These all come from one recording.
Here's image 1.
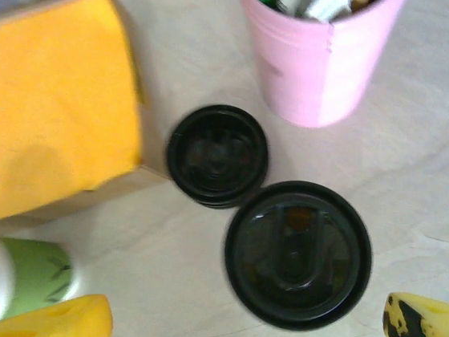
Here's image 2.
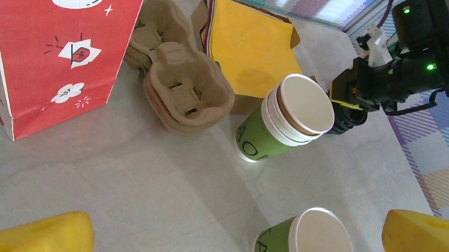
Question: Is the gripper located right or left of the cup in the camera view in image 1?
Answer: left

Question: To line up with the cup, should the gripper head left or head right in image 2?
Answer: right

